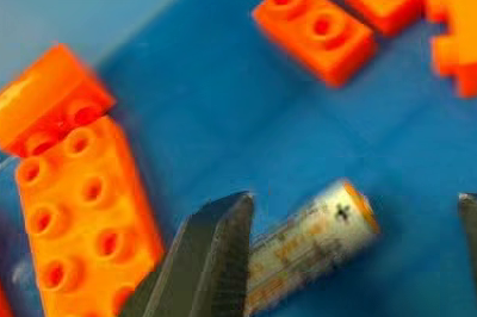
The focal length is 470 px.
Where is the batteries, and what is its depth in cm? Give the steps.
Pixel: (305, 241)
Edge pixels: (281, 225), (318, 277)
Size in pixels = √((318 − 281)² + (277 − 225)²) = 64 px
Physical size ≈ 1.4 cm
Distance from the camera = focal length × physical size ÷ size in pixels = 470 × 1.4 ÷ 64 = 10.3 cm
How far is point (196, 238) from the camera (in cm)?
7.6
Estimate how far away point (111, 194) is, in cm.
12.6
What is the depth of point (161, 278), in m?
0.07
